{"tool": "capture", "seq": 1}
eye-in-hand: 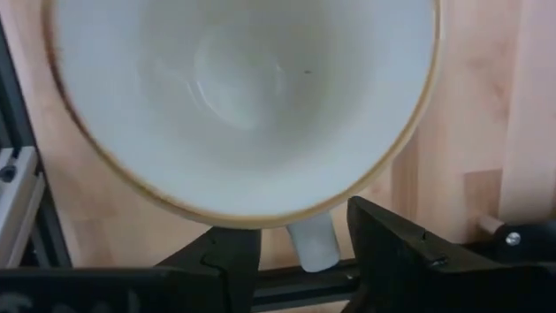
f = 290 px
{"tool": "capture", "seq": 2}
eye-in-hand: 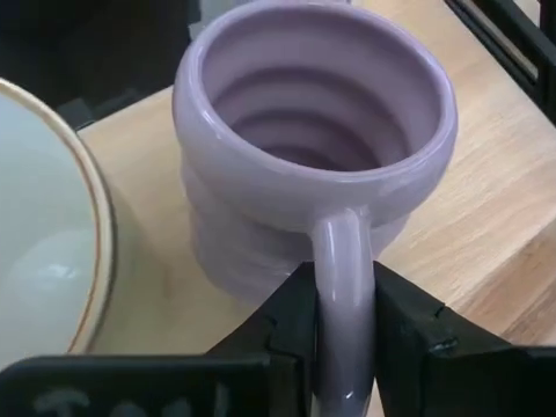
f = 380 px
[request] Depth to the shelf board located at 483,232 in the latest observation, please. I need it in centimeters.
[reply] around 21.8 cm
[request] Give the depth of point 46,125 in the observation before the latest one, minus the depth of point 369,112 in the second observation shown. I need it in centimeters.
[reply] 2.8 cm
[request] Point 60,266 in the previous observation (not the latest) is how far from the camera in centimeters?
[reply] around 20.2 cm
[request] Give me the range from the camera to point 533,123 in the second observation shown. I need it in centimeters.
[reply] around 24.4 cm
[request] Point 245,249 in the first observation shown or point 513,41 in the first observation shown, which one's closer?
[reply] point 245,249 in the first observation shown
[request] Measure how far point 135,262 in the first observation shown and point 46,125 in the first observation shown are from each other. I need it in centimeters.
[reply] around 10.9 cm
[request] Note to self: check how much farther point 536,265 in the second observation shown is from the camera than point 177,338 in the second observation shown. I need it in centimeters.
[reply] around 18.5 cm
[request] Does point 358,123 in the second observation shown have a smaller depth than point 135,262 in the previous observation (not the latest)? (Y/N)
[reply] Y
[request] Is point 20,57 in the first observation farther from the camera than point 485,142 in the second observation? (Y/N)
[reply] N
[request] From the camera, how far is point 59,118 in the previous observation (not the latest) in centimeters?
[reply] around 18.1 cm
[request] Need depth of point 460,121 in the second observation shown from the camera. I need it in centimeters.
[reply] around 24.0 cm
